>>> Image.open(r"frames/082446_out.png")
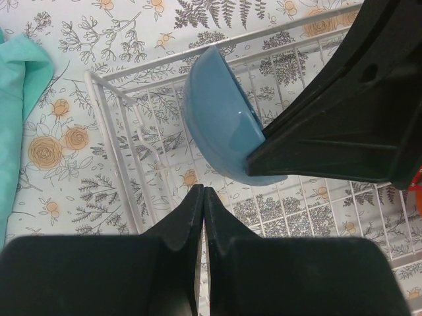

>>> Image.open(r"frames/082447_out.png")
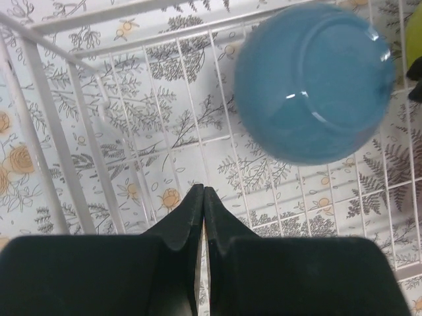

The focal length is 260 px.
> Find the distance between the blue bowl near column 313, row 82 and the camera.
It's roughly 15.1 centimeters from the lens.
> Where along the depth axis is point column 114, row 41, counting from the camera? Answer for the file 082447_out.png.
About 23.3 centimeters from the camera.
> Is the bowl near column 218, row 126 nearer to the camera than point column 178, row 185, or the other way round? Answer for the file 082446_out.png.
The nearer one is the bowl near column 218, row 126.
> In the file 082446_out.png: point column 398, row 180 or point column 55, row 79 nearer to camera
The closer one is point column 398, row 180.
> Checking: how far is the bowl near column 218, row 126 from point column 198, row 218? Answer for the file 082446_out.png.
Around 7.3 centimeters, point to point.
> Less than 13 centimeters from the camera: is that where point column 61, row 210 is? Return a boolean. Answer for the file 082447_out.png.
False
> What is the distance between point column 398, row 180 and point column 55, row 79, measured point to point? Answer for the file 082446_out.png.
Somewhere around 33.7 centimeters.
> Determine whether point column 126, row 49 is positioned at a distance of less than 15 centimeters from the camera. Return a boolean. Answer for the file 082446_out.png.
False
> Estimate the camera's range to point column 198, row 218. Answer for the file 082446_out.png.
About 9.7 centimeters from the camera.
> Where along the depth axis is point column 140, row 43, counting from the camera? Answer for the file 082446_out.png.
It's roughly 29.7 centimeters from the lens.
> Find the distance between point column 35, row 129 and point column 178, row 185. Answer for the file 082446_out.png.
Roughly 18.0 centimeters.
